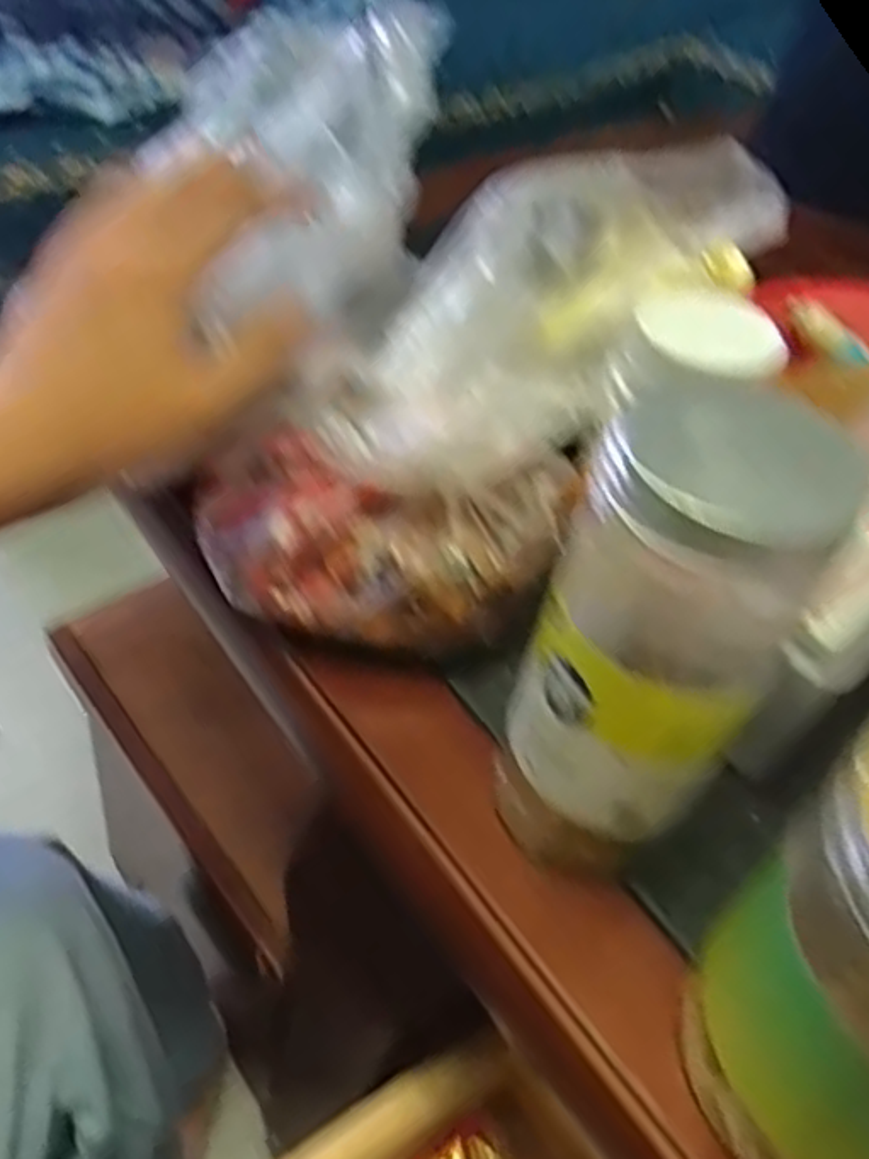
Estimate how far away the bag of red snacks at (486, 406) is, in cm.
37.0
